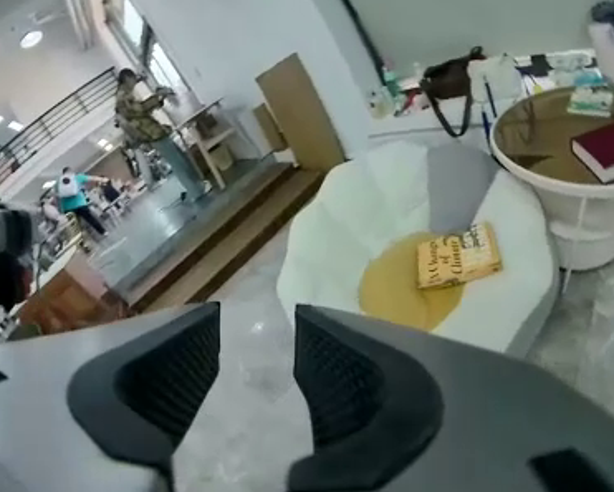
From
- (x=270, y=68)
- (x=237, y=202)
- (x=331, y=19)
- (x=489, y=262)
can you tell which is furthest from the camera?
(x=237, y=202)

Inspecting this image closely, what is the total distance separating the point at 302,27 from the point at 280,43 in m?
0.273

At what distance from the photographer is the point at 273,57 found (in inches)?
61.57

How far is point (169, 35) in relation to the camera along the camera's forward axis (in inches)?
85.42

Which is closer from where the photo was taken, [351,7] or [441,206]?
[441,206]

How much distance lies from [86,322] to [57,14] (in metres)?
7.835

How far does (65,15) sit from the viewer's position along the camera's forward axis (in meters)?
2.769

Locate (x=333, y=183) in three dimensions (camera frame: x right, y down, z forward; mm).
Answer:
(116, -260, 1039)

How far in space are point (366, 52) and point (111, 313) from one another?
2602mm

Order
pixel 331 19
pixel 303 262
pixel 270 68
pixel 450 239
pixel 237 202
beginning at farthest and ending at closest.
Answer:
pixel 237 202 → pixel 270 68 → pixel 331 19 → pixel 303 262 → pixel 450 239

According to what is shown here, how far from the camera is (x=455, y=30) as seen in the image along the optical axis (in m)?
0.923

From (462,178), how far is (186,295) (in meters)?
1.710

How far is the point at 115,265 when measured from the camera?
7.455 ft

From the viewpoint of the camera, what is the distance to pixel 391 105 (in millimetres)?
1368

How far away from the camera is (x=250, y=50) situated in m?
1.639

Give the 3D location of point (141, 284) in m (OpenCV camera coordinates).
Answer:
(-1.330, 0.369, 1.817)

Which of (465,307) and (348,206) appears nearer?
(465,307)

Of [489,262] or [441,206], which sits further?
[441,206]

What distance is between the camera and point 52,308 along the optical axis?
4.114 feet

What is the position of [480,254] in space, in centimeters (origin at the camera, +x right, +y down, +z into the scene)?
(50.1, 4.2, 68.6)

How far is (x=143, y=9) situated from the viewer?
2015 millimetres

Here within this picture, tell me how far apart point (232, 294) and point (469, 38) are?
2005mm

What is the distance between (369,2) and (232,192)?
1938 mm
